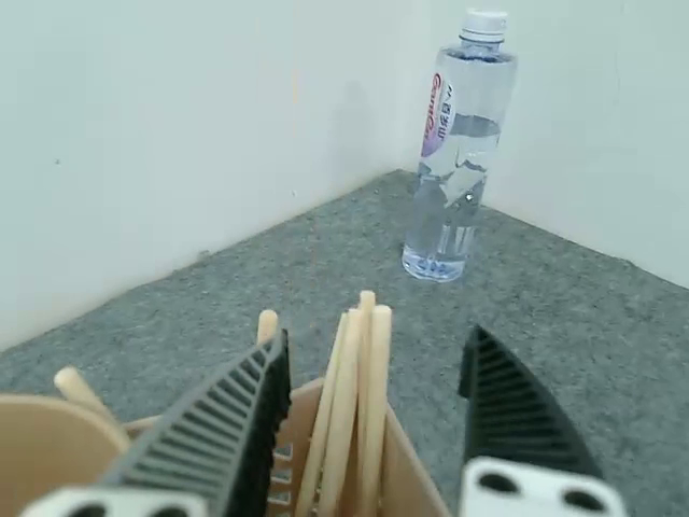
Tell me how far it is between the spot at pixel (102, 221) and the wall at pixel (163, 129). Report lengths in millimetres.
Around 88 mm.
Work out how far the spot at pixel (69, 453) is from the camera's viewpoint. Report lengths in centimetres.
Around 12.2 cm.
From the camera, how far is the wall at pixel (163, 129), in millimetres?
Around 397 mm.
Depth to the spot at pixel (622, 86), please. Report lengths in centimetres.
Around 46.4 cm.
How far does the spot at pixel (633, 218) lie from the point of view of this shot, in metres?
Around 0.502 m.
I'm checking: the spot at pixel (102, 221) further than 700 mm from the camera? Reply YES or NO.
NO.
